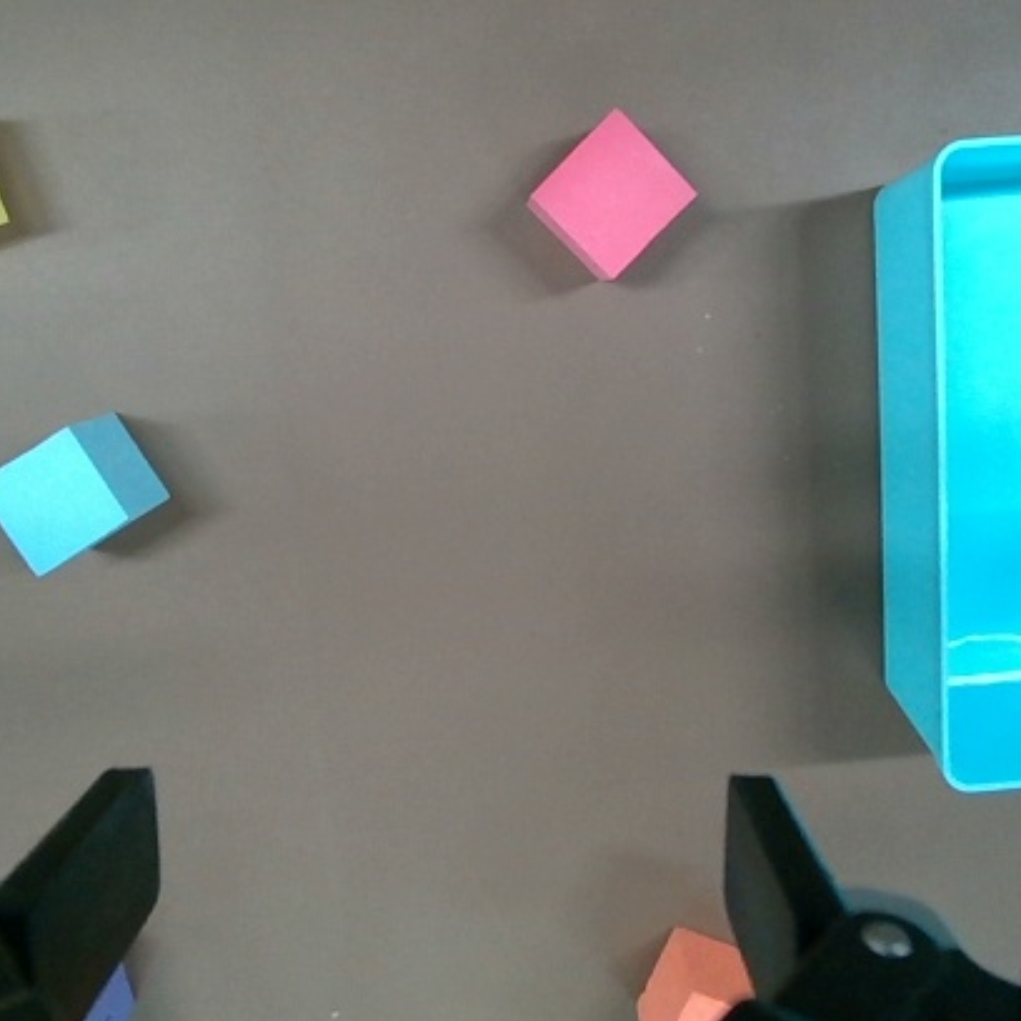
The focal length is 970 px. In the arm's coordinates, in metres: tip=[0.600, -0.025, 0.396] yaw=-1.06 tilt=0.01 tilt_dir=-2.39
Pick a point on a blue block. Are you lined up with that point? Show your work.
Blue block: at (83, 484)
Going straight down, the gripper lands at: (487, 463)
Error right in the picture ≈ -0.205 m
Error up in the picture ≈ 0.002 m
Picture right, in the arm's axes = (cos(yaw), sin(yaw)) = (cos(-1.06), sin(-1.06)) = (0.489, -0.872)
Picture up, in the arm's axes = (-sin(yaw), cos(yaw)) = (0.872, 0.489)
Move = error right × picture right + error up × picture up = -0.205 × (0.489, -0.872) + 0.002 × (0.872, 0.489) = (-0.099, 0.180) m
Goal = tip + move = (0.600, -0.025) + (-0.099, 0.180) = (0.501, 0.155) m
Distance to move = √((-0.099)² + 0.180²) = 0.205 m
Lined up (within 0.02 m)? 0.205 ≥ 0.02, so no
